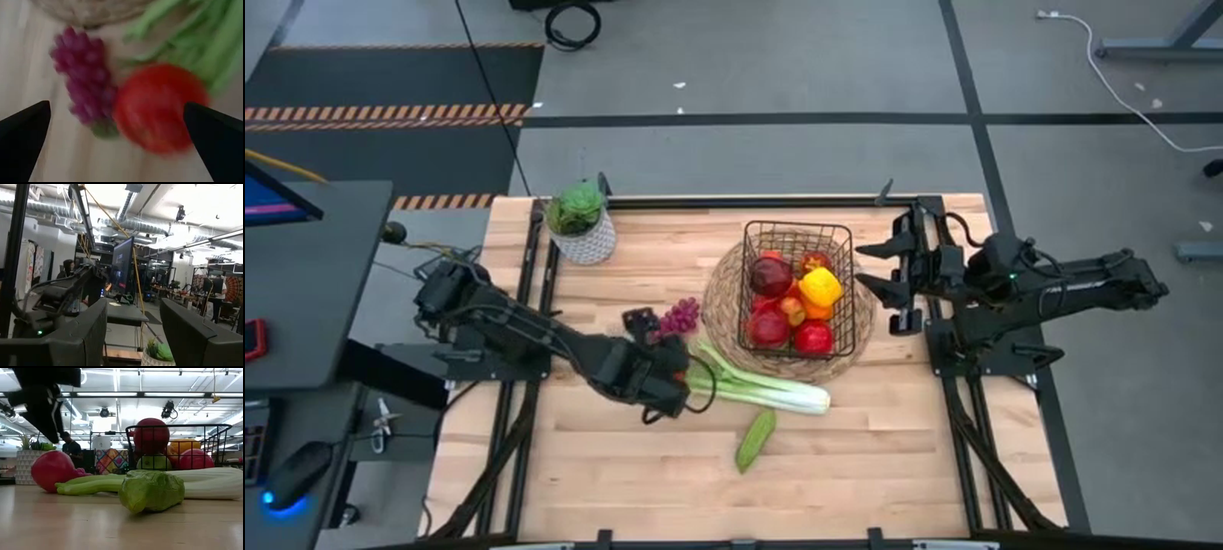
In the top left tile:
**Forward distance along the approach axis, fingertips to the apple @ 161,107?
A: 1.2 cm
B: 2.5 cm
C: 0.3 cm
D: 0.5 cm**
B

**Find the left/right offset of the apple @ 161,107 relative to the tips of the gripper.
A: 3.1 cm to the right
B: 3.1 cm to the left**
A

